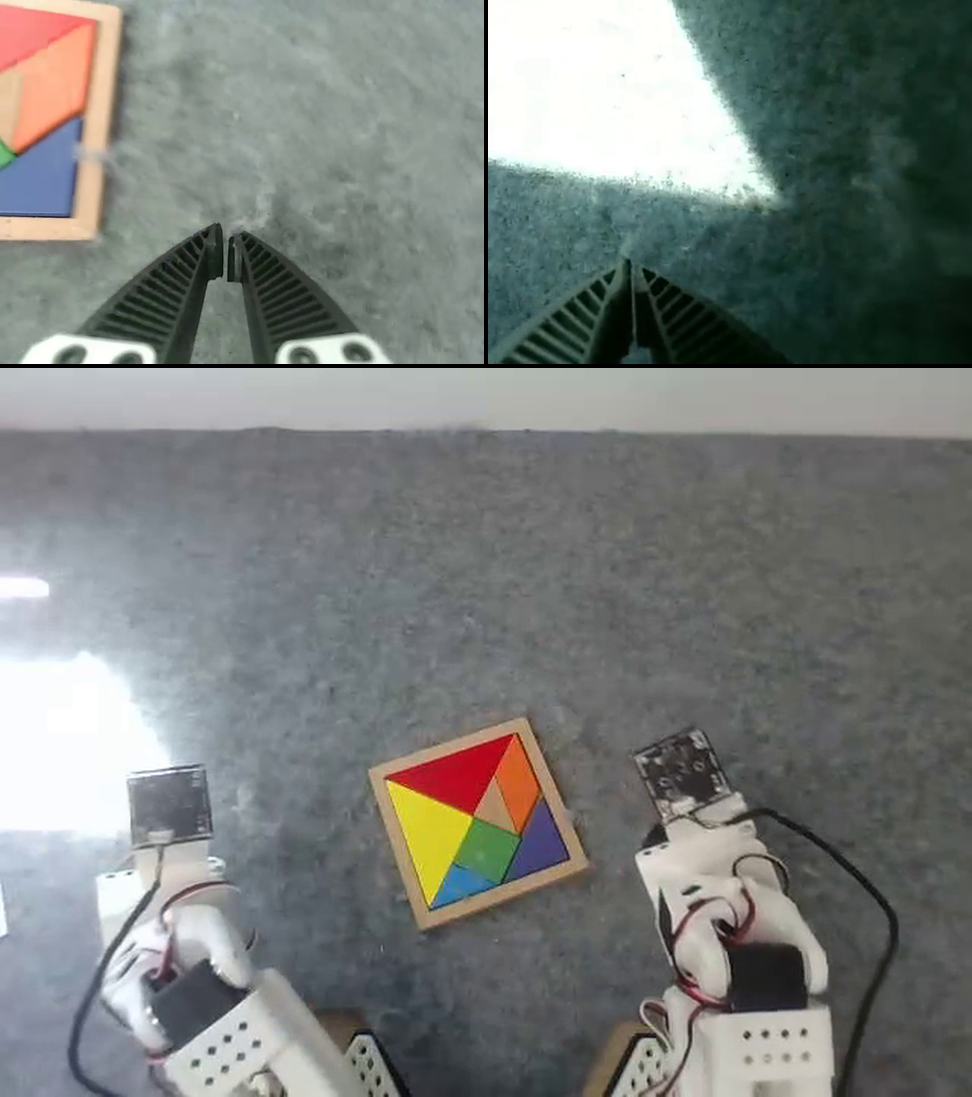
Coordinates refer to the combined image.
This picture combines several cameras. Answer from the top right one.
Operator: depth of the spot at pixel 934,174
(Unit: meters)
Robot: 0.160
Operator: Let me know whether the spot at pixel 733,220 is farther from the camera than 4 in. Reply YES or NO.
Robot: YES
